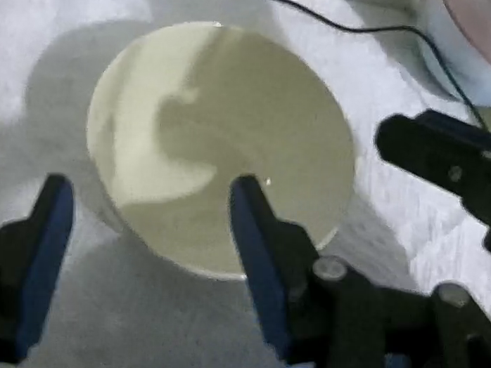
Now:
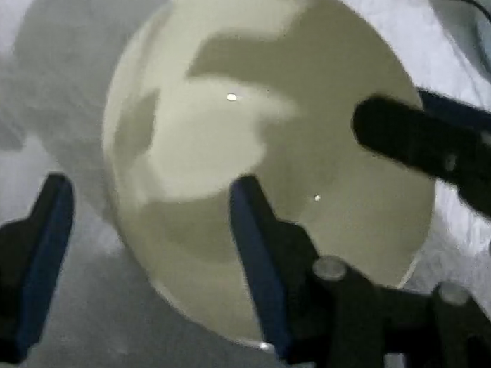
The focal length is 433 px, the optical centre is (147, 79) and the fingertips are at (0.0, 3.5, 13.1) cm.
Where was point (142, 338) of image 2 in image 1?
[134, 314]
